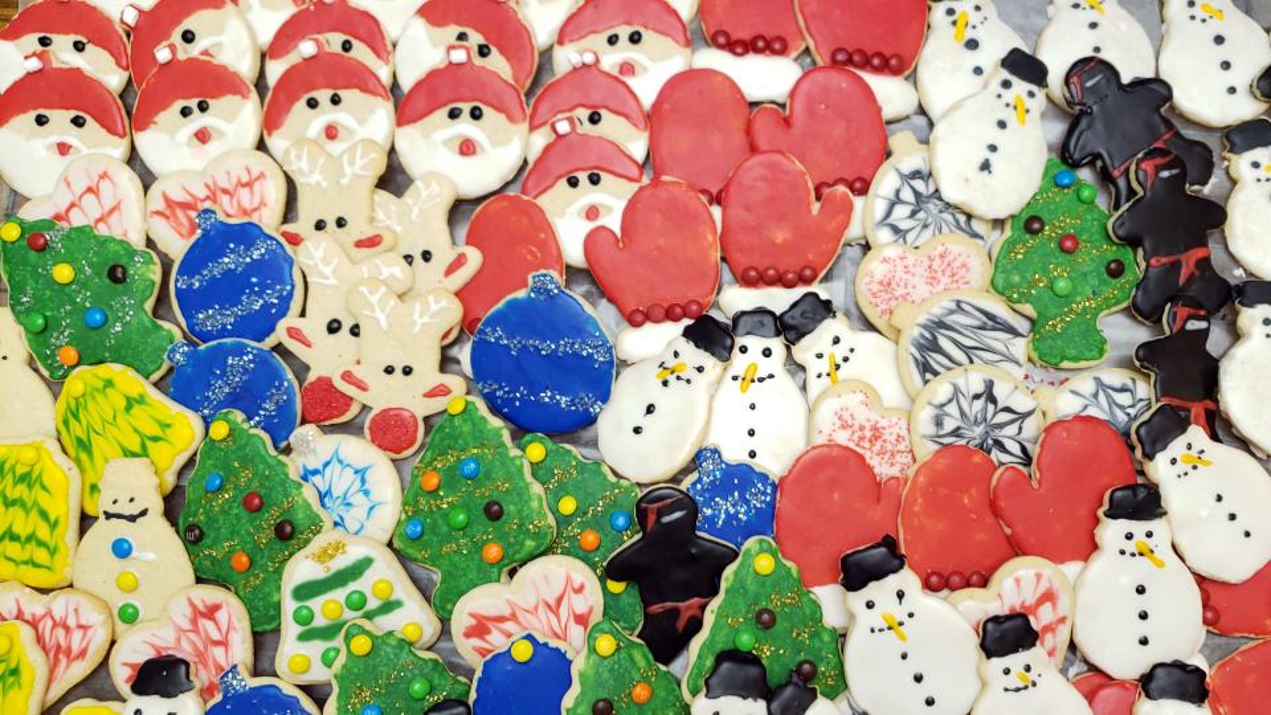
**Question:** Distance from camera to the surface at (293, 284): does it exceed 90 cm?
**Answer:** No.

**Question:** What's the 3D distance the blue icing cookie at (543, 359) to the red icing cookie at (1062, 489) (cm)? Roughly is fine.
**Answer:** 25

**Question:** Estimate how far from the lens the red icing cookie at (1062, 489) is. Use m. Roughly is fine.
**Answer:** 0.70

